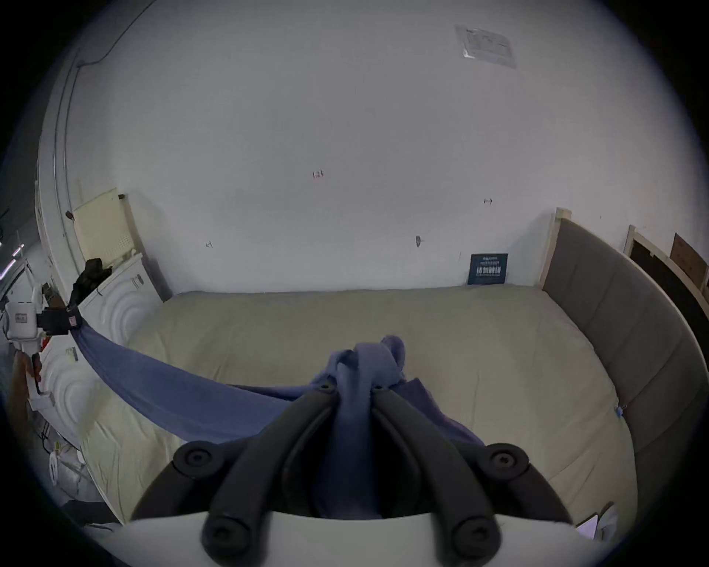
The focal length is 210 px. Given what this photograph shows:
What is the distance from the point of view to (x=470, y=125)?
0.499 metres

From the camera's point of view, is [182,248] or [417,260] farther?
[182,248]

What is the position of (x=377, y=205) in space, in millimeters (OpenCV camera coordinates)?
(81, -277, 702)

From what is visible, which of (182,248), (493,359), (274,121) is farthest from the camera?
(182,248)

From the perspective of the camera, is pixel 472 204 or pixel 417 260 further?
pixel 417 260

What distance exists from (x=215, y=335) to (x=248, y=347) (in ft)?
0.638

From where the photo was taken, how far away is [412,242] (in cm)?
75.9

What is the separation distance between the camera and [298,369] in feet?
1.754

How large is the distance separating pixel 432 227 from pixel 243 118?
2.733 feet

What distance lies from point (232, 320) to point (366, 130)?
2.838 ft

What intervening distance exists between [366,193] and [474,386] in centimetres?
66.8

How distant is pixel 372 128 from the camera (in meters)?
0.560

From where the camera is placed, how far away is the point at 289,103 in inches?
20.66

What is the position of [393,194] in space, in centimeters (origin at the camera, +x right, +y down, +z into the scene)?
(13.4, -30.9, 67.5)

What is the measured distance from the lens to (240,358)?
57.8 centimetres

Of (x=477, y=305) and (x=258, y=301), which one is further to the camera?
(x=258, y=301)

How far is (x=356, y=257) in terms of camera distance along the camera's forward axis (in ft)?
2.678

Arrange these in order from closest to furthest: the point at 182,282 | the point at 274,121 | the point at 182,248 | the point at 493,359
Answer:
the point at 493,359 → the point at 274,121 → the point at 182,248 → the point at 182,282

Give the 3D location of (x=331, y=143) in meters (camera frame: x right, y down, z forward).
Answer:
(-0.079, -0.471, 0.602)

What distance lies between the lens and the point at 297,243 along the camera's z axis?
813 mm

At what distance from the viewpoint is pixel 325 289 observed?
917mm

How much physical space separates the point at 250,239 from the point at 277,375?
0.592 meters

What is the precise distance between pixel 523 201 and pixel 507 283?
36.2 cm
